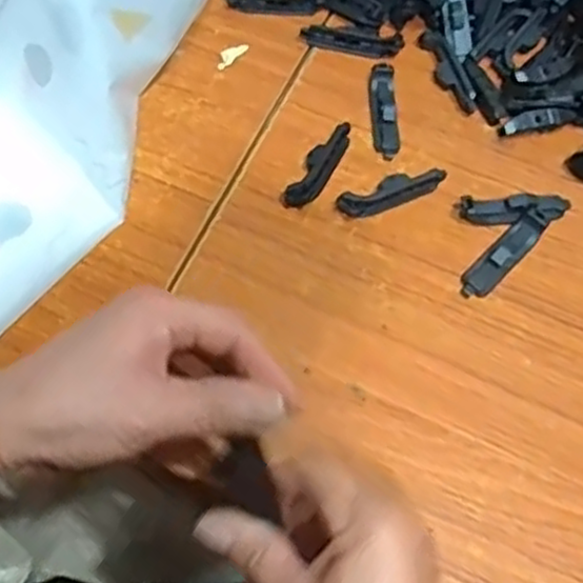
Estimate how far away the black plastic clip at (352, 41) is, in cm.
57.3
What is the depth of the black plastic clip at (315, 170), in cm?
51.2
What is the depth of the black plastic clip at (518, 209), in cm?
49.8
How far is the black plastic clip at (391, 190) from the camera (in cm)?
50.2
